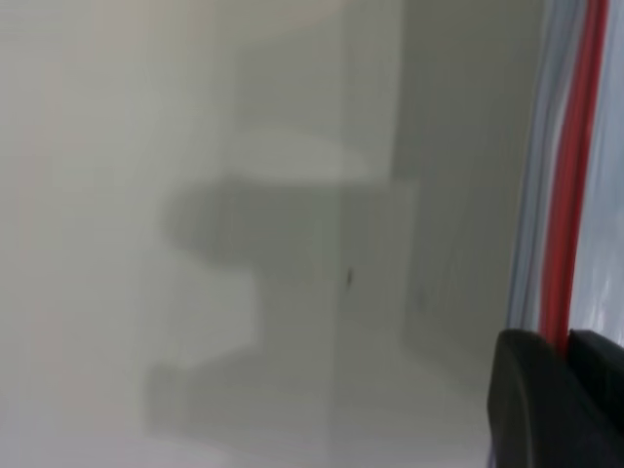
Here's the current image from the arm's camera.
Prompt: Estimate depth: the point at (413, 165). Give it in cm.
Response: 23 centimeters

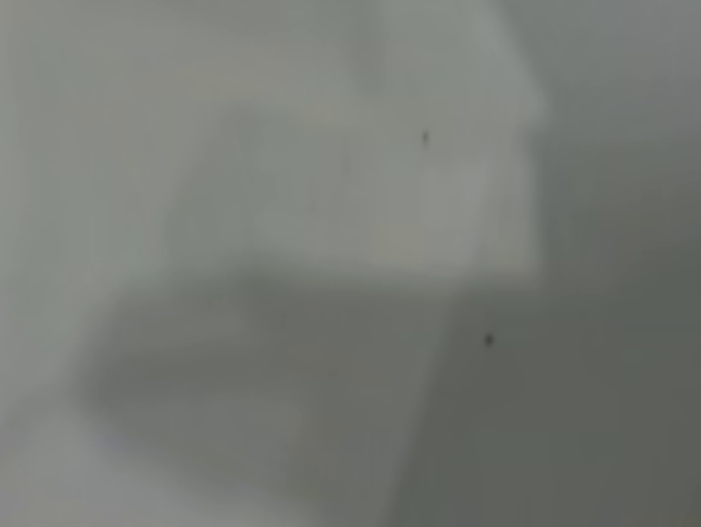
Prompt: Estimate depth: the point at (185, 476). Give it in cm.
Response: 25 centimeters

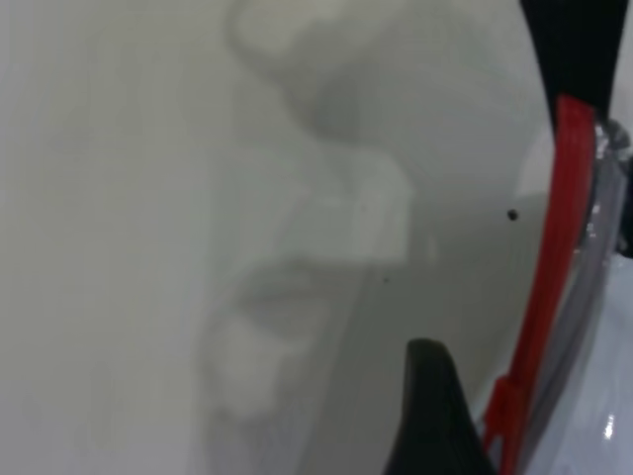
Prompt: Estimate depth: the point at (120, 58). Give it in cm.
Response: 28 centimeters

